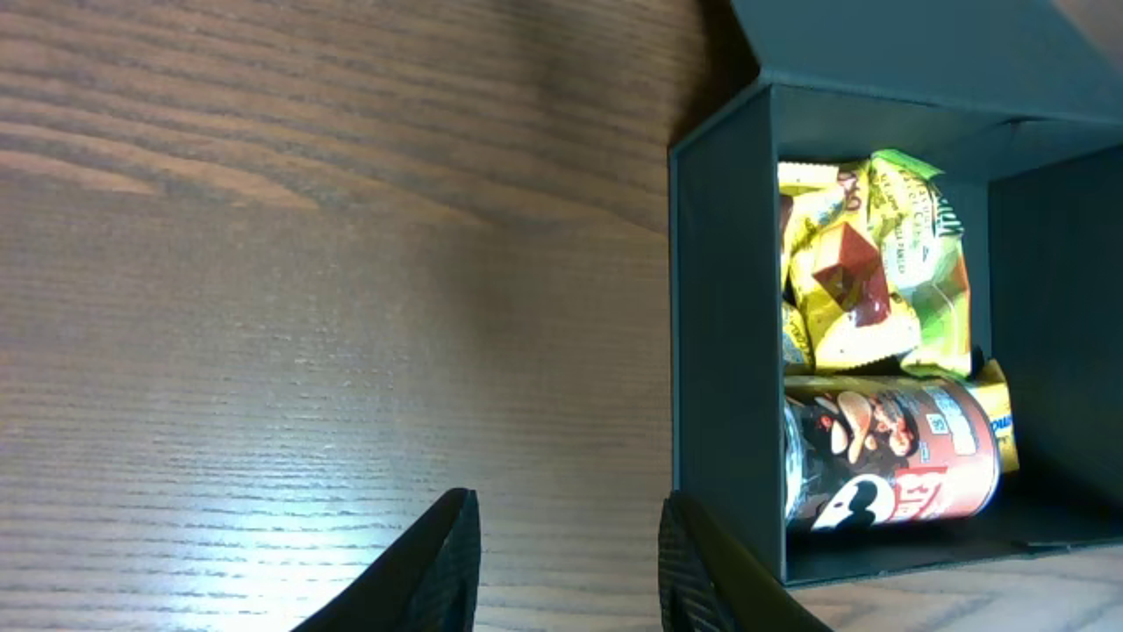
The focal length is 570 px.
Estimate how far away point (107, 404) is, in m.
0.217
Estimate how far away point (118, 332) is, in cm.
21.9
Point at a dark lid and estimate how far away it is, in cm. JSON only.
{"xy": [1015, 58], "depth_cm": 25.4}
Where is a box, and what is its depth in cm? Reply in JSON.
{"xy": [965, 81], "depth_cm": 23.4}
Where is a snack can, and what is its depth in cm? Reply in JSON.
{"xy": [890, 459], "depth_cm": 21.8}
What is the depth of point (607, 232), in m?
0.272
